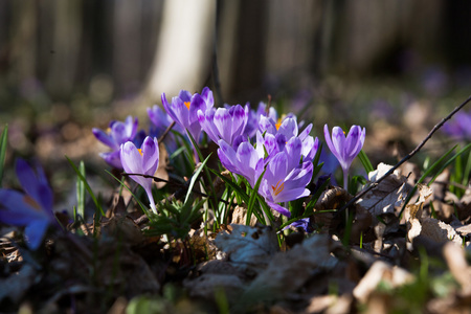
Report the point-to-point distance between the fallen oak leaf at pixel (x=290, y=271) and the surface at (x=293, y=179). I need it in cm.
6.9 cm
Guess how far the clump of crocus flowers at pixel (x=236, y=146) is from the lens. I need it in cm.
53.6 cm
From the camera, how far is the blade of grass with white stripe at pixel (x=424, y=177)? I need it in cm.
57.8 cm
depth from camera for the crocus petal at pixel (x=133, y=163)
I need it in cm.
53.6 cm
